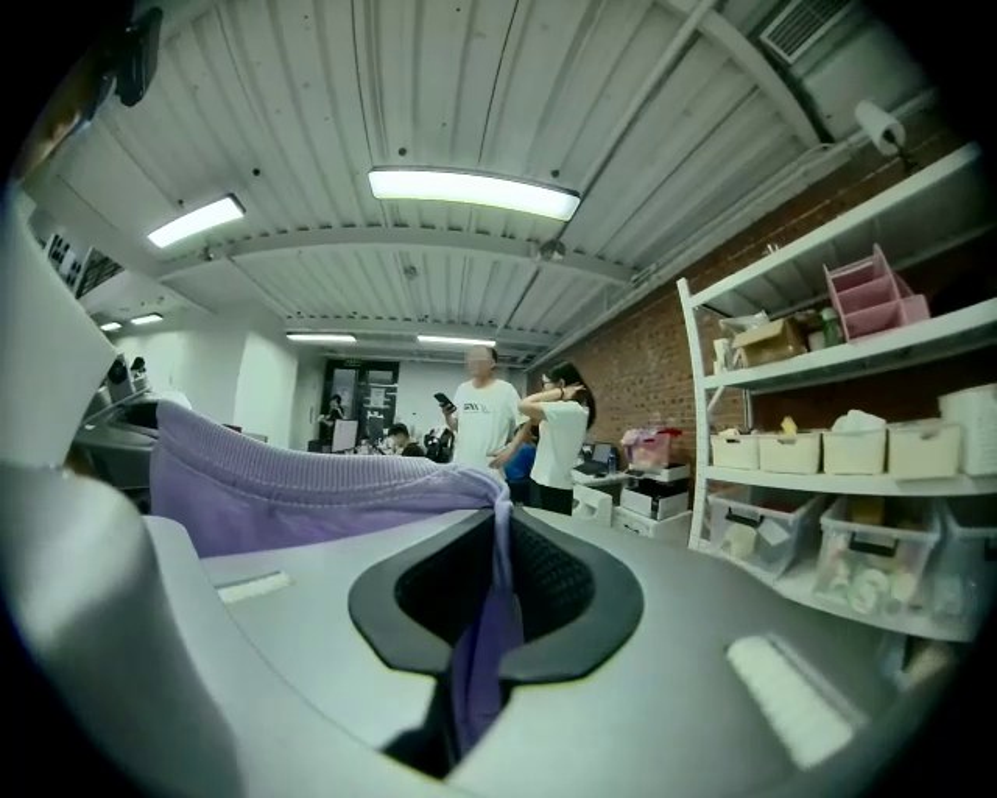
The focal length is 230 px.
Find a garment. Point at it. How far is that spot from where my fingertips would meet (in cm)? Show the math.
Where the fingertips would meet: pixel (487, 503), depth ≈ 10.7 cm
Garment: pixel (566, 420), depth ≈ 112.1 cm
Forward = object depth - fingertip depth = 112.1 - 10.7 = 101.4 cm
Right of the fingertips ≈ 32.1 cm
Down from the fingertips ≈ 8.2 cm
Distance = √(forward² + right² + down²) = √(101.4² + 32.1² + 8.2²) = 106.7 cm
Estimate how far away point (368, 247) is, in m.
1.66
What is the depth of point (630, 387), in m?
2.27
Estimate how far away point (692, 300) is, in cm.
95.4
